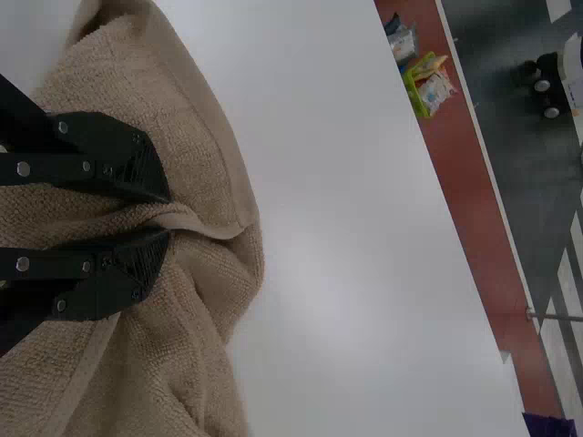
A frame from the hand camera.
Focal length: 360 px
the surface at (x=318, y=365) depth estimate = 30 cm
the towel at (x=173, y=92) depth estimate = 20 cm
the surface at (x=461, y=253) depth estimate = 50 cm
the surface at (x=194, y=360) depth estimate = 19 cm
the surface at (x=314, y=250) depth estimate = 31 cm
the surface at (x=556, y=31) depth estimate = 504 cm
